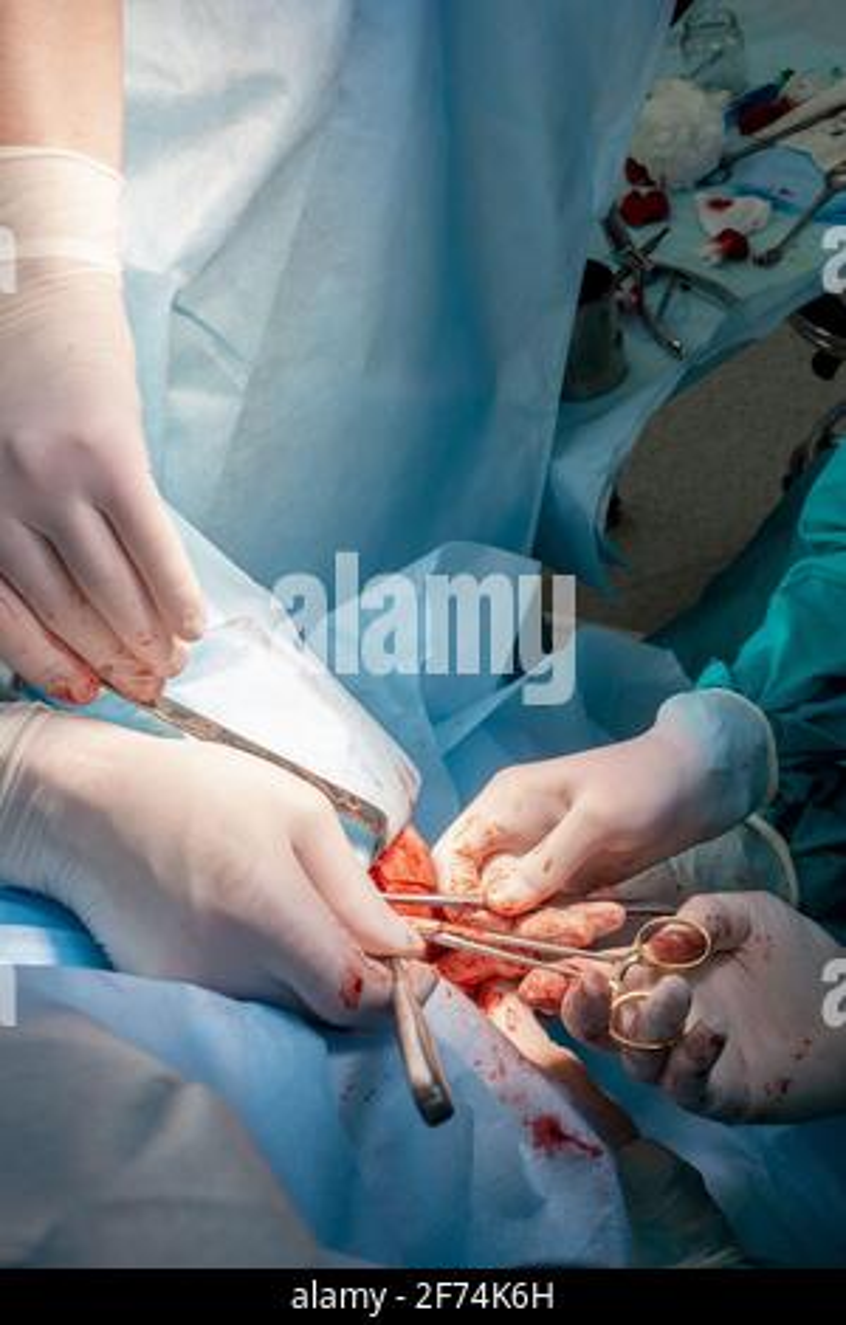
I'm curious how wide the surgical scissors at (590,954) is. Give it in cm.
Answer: 5.3
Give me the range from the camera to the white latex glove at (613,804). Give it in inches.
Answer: 36.1
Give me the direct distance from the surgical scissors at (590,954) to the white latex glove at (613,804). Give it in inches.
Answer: 3.1
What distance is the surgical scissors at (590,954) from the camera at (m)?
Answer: 0.867
